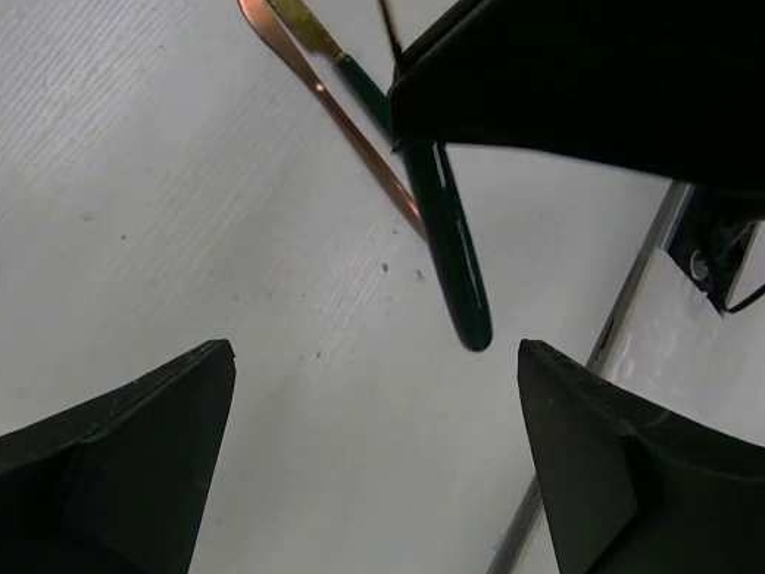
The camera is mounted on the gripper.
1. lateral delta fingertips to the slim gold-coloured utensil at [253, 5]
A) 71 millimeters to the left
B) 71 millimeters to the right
A) 71 millimeters to the left
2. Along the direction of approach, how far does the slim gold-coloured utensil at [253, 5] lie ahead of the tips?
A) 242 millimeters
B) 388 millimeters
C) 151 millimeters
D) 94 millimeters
A) 242 millimeters
